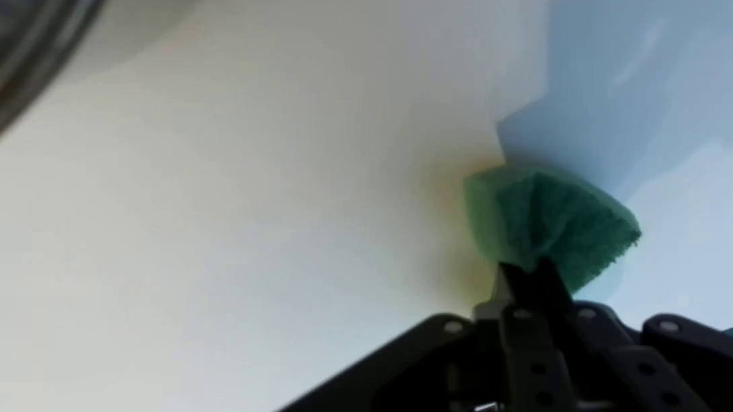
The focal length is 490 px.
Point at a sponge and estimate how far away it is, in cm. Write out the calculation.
Location: (571, 220)
Opposite edges: (464, 191), (623, 254)
Apparent size = √((623 − 464)² + (254 − 191)²) = 171 px
Real size ≈ 5.8 cm
Depth = focal length × real size ÷ apparent size = 490 × 5.8 ÷ 171 = 16.6 cm
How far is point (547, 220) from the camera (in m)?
0.16
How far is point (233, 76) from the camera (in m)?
0.15
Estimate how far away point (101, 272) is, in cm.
18.0
